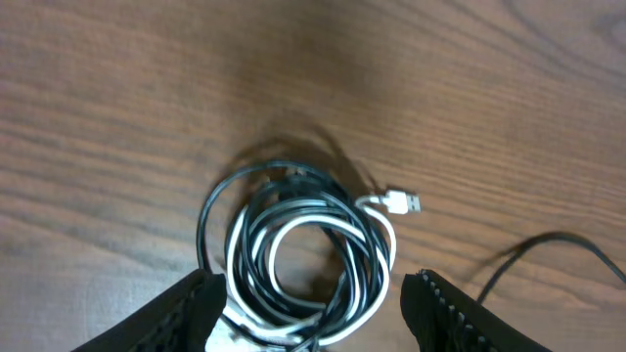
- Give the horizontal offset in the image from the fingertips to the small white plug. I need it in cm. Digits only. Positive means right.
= 6.3
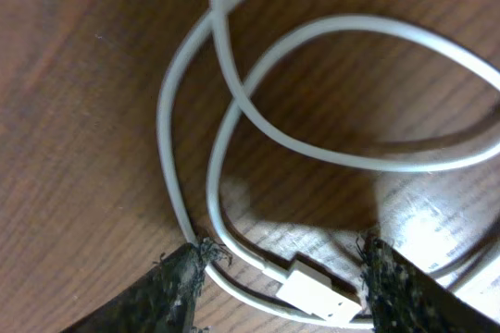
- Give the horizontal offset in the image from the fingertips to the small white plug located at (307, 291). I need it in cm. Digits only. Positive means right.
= 1.1
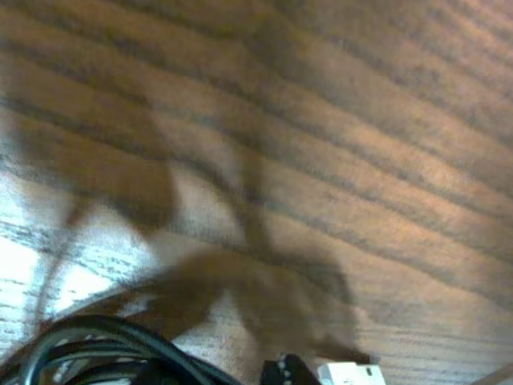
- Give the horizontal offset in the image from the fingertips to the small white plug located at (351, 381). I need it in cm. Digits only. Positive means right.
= 4.4
